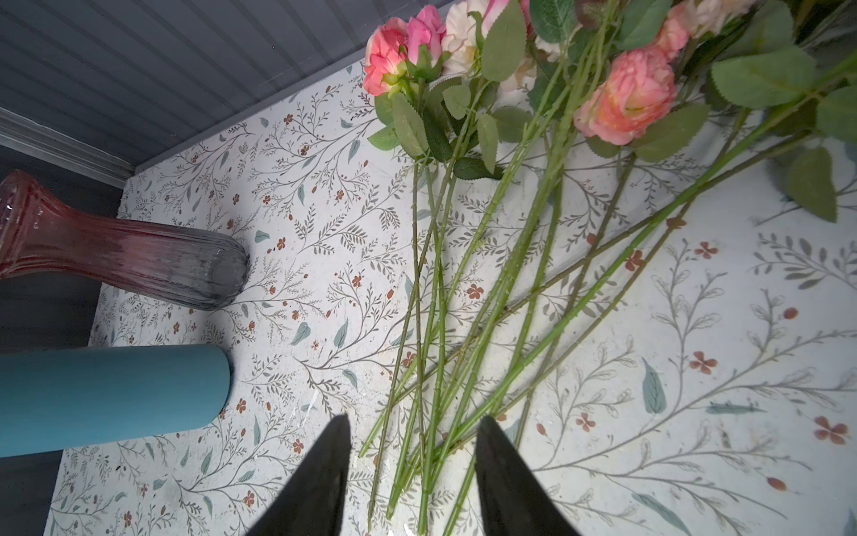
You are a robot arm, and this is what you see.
To fit around the pink bloom at 632,99, the fingers should spread 5cm.
The pink bloom at 632,99 and the coral-pink bloom at 426,30 differ in depth, and the closer of them is the pink bloom.
The estimated distance from the coral-pink bloom at 426,30 to the pink bloom at 632,99 is 21cm.
